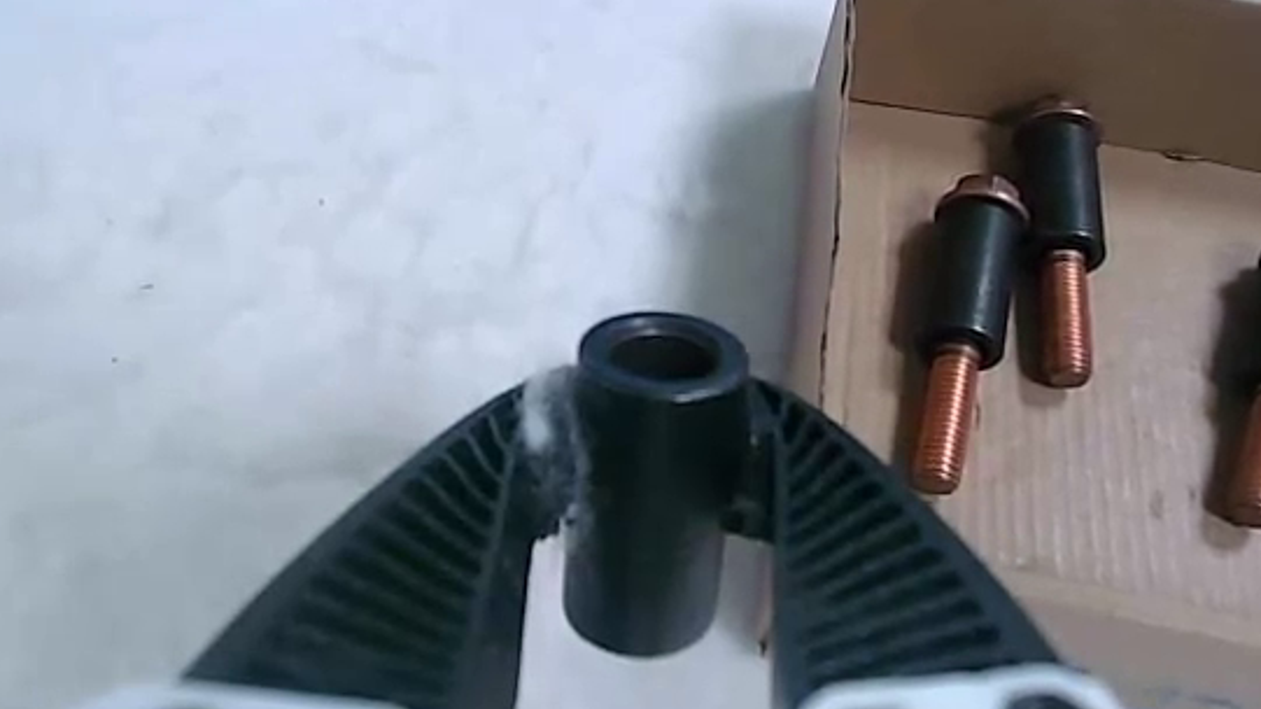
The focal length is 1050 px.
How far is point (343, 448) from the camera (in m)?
0.211
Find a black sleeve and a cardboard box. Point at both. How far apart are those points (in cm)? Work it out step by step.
Black sleeve: at (651, 483), depth ≈ 11.8 cm
Cardboard box: at (1092, 29), depth ≈ 23.9 cm
Offset in the image plane ≈ 12.1 cm
Depth offset = 23.9 − 11.8 = 12.1 cm
Distance = √(offset in the image plane² + depth offset²) = √(12.1² + 12.1²) = 17.1 cm
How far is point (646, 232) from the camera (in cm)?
25.3
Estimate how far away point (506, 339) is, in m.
0.230
